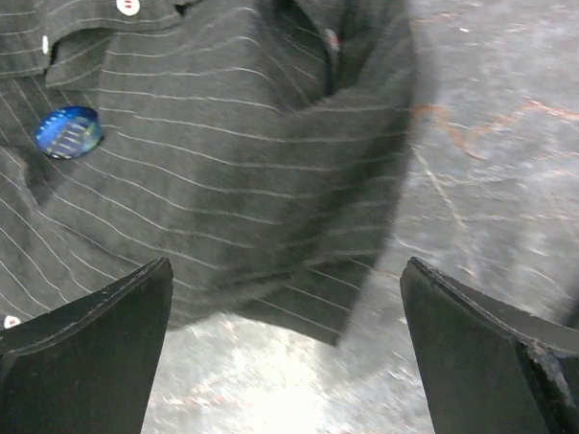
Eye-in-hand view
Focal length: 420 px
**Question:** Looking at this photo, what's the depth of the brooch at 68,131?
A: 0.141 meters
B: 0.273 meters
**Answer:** B: 0.273 meters

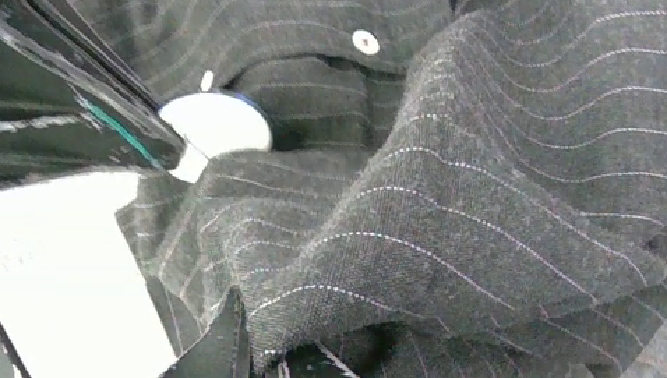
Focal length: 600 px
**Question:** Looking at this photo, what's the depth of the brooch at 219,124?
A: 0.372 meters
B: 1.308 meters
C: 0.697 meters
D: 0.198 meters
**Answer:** D: 0.198 meters

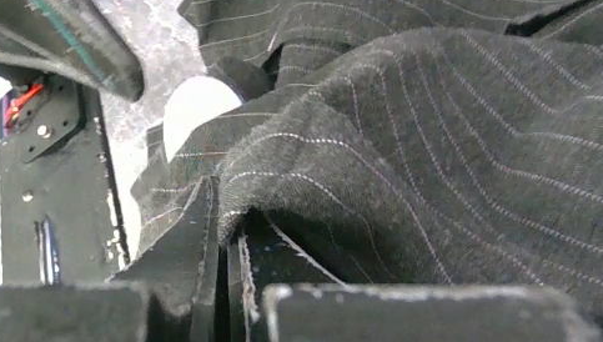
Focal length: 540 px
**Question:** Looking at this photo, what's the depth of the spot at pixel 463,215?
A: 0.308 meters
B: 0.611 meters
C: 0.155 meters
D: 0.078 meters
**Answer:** C: 0.155 meters

